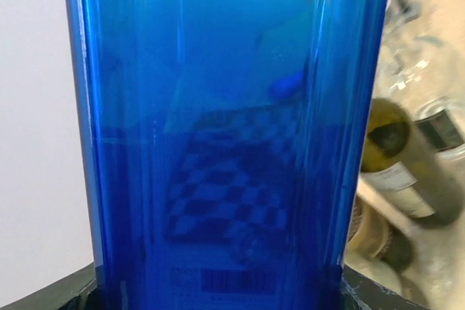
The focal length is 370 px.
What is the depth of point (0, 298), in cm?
57.6
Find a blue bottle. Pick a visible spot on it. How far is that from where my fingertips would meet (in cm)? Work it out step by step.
Where the fingertips would meet: pixel (222, 245), depth ≈ 14.8 cm
Blue bottle: pixel (225, 63), depth ≈ 7.0 cm
Forward = object depth - fingertip depth = 7.0 - 14.8 = -7.8 cm
Right of the fingertips ≈ 0.5 cm
Down from the fingertips ≈ -4.8 cm
Straight-line distance = √(forward² + right² + down²) = √((-7.8)² + 0.5² + (-4.8)²) = 9.2 cm
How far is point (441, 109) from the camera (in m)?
0.386
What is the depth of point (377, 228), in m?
0.382
